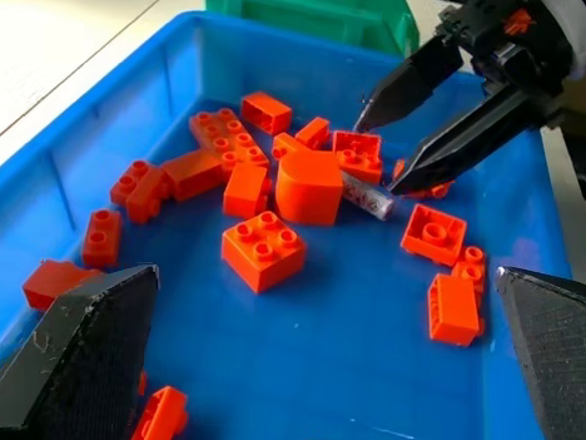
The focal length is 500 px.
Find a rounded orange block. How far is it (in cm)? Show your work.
Location: (311, 179)
Opposite edges: (309, 151), (309, 223)
Span in pixels = 223 - 151 = 72 px
Actual span ~ 3.9 cm
Distance from the camera = focal length * actual span / span in pixels = 500 * 3.9 / 72 = 27.1 cm
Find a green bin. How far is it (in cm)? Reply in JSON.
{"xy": [341, 16], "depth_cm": 32.3}
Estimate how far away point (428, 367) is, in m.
0.218
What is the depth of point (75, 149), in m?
0.223
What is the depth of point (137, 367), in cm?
8.4
